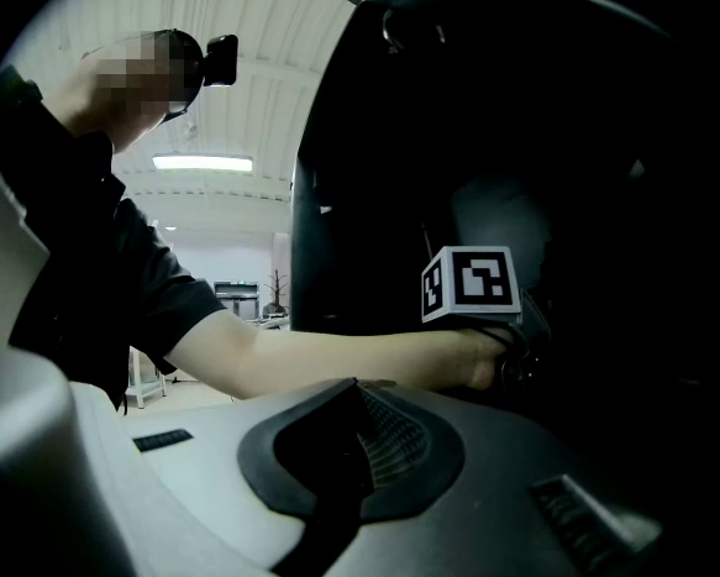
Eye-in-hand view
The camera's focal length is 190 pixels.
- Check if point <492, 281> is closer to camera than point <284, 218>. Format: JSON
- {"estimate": true}
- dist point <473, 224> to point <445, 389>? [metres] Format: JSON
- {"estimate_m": 0.320}
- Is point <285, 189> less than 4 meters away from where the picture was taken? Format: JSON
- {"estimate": true}
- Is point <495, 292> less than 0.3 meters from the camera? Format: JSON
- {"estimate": true}
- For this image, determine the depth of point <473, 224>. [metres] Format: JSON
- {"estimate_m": 0.331}
